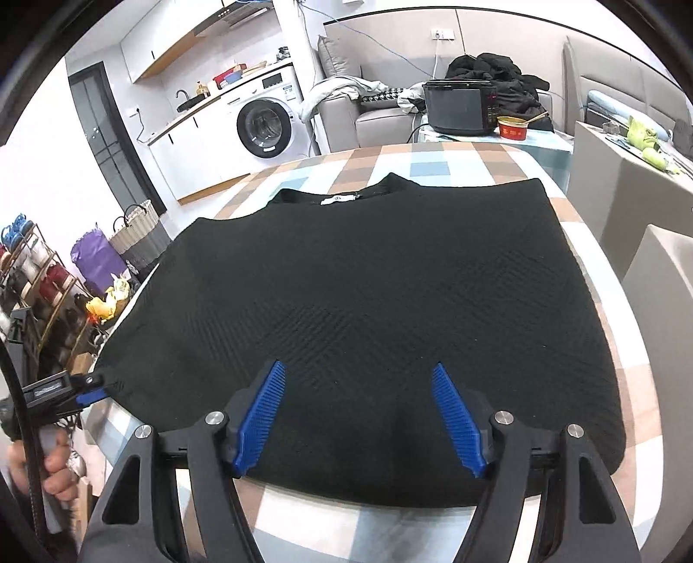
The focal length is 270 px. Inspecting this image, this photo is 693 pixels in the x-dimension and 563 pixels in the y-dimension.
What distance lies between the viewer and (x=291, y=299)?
23.6cm

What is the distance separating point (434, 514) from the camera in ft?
0.35

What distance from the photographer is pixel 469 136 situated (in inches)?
29.39

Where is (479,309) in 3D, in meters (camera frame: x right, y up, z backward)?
(0.090, -0.008, -0.181)

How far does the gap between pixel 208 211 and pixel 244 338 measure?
0.43 m

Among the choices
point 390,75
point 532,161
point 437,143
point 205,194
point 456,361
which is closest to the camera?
point 456,361

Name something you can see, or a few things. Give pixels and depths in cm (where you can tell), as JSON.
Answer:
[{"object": "white label", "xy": [339, 198], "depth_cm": 35.6}, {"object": "grey cabinet", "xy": [624, 190]}, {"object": "black appliance", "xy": [459, 106], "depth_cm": 68.3}]

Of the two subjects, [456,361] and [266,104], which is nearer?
[456,361]

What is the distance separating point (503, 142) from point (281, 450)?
3.240ft

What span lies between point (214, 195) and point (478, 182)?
2580 mm

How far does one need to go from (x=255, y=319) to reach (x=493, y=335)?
19.6cm

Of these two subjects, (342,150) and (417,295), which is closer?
(417,295)

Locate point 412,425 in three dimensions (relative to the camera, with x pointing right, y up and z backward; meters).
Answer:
(0.032, -0.073, -0.140)

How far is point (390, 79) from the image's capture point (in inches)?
59.95

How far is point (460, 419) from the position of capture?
80mm

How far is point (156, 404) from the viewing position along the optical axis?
0.605 ft

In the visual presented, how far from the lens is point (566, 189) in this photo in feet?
2.31

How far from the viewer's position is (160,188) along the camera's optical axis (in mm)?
2166
